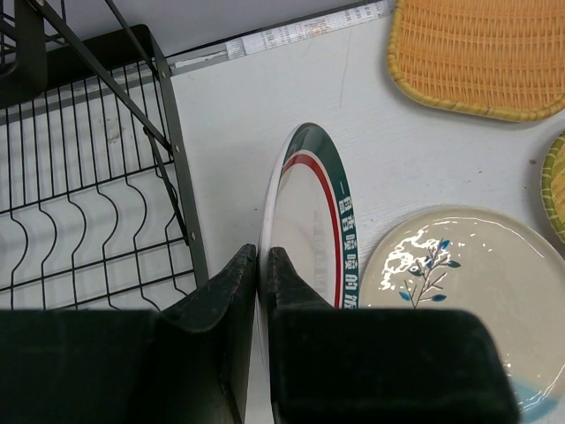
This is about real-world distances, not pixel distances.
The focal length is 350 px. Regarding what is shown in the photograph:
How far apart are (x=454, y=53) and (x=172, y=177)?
0.345 meters

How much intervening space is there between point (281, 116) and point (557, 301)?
0.335 m

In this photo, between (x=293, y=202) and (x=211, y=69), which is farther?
(x=211, y=69)

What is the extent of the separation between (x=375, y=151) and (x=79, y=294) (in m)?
0.353

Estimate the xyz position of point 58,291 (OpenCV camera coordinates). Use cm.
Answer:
(-23.2, 8.2, 36.6)

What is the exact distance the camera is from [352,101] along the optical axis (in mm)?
394

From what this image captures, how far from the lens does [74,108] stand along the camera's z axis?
42.2cm

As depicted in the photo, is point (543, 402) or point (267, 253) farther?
point (543, 402)

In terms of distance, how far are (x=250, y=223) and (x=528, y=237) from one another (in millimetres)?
279

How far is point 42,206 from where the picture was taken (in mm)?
394

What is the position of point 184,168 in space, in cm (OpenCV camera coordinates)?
(-9.7, -4.9, 36.5)

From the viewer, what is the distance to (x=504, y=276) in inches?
13.20

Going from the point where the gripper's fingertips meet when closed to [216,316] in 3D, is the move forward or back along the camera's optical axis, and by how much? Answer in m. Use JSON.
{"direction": "back", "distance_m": 0.074}

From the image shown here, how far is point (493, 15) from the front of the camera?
0.389 m

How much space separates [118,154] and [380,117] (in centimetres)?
30.4

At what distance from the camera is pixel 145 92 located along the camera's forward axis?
419mm

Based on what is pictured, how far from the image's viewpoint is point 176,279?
0.364 meters

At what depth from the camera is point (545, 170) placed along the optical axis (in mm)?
337

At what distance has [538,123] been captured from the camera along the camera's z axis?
36.9cm

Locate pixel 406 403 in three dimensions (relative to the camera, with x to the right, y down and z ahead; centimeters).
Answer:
(1.1, 1.6, 2.9)

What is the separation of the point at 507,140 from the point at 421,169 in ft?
0.320

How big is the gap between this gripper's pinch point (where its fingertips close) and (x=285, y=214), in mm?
79

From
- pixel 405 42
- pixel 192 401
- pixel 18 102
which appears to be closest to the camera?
pixel 192 401

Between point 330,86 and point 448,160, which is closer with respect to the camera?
point 448,160

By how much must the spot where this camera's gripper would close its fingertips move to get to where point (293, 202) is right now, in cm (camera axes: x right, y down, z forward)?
(1.7, -2.5, 8.3)

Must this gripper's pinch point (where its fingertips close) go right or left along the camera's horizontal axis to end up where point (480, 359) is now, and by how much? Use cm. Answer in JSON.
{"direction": "right", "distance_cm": 2.4}

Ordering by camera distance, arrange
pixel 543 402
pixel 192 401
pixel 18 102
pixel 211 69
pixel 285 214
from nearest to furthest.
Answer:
pixel 192 401
pixel 18 102
pixel 285 214
pixel 543 402
pixel 211 69
